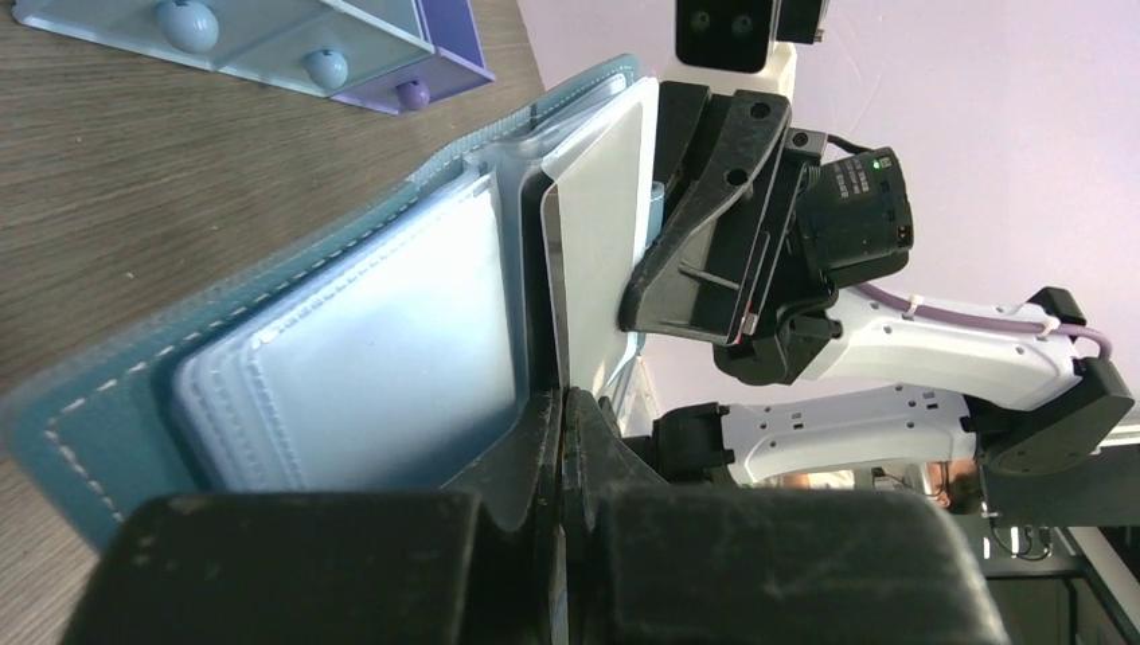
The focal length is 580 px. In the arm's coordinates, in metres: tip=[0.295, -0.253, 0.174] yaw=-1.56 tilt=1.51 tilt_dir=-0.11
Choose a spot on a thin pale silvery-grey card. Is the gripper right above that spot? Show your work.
Thin pale silvery-grey card: at (601, 229)
Going straight down, the gripper lands at: (150, 477)
Gap right in the image ≈ -0.019 m, ignoring height (the point only appears right of the landing spot because of the viewpoint)
Gap up in the image ≈ 0.033 m
Image right, in the arm's axes = (cos(yaw), sin(yaw)) = (cos(-1.56), sin(-1.56)) = (0.011, -1.000)
Image up, in the arm's axes = (-sin(yaw), cos(yaw)) = (1.000, 0.011)
Move = gap right · image right + gap up · image up = -0.019 · (0.011, -1.000) + 0.033 · (1.000, 0.011) = (0.033, 0.019) m
Target = tip + move = (0.295, -0.253) + (0.033, 0.019) = (0.328, -0.234) m
Distance to move = √(0.033² + 0.019²) = 0.038 m
Lined up (within 0.02 m)? 0.038 ≥ 0.02, so no
